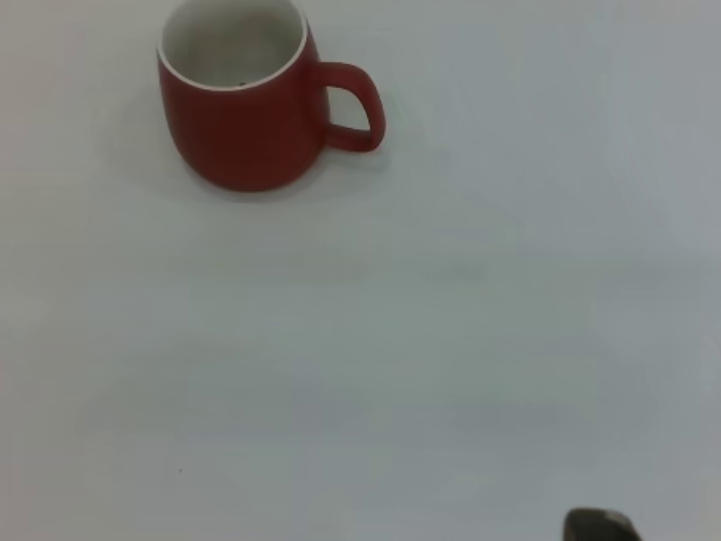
farther from camera (point (142,213) vs point (257,473)): Point (142,213).
farther from camera (point (378,452) vs point (77,125)): Point (77,125).
farther from camera (point (584,208) vs point (270,517)): Point (584,208).
viewer distance to point (346,418): 50.1 cm.
